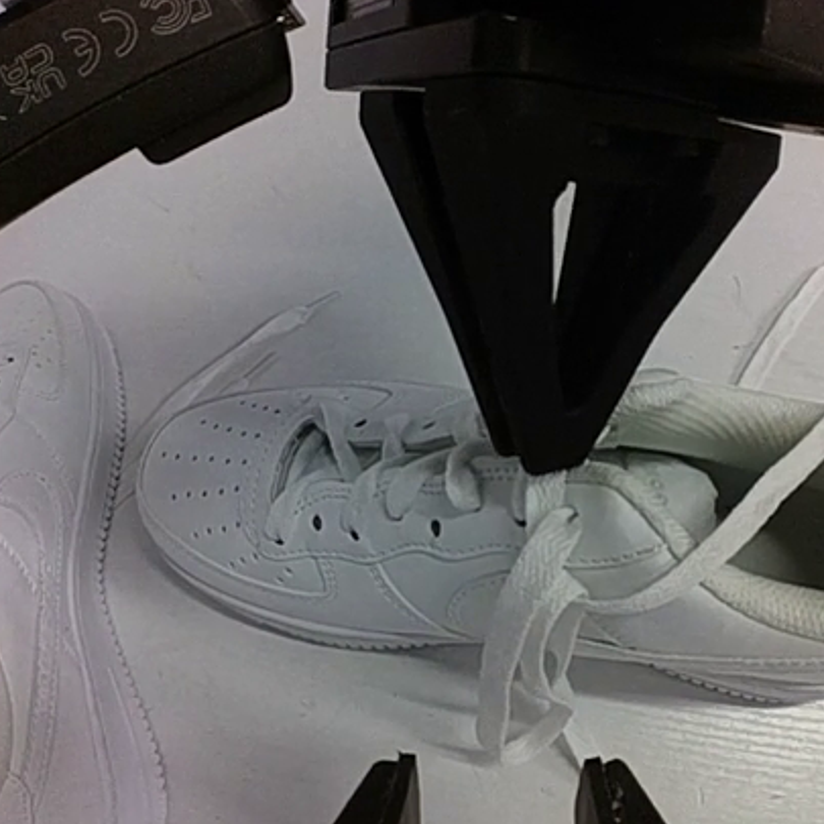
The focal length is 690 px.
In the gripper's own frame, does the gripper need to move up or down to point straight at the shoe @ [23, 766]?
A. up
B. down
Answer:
B
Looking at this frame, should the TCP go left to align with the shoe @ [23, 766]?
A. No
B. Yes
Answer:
B
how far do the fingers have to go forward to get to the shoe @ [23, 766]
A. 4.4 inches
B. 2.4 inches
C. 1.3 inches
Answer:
C
